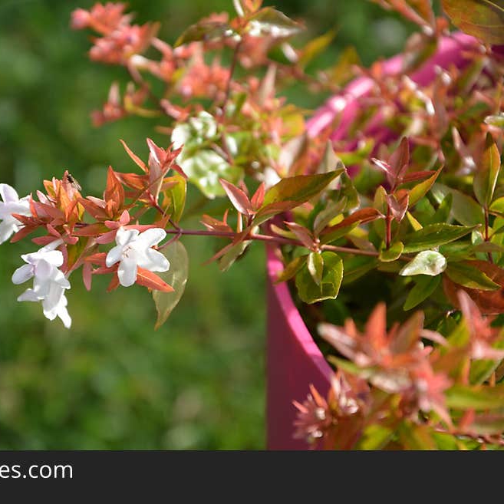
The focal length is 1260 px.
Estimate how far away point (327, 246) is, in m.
0.502
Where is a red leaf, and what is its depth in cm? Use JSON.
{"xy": [354, 219], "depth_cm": 48.9}
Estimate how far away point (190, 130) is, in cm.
55.1
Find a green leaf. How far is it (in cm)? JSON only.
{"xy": [292, 193], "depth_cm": 47.9}
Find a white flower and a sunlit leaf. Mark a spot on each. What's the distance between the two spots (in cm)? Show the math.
White flower: pixel (45, 281), depth ≈ 45.0 cm
Sunlit leaf: pixel (172, 280), depth ≈ 48.3 cm
Offset across the image ≈ 4.6 cm
Depth offset = 48.3 − 45.0 = 3.3 cm
Distance = √(offset across the image² + depth offset²) = √(4.6² + 3.3²) = 5.7 cm
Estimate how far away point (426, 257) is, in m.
0.481
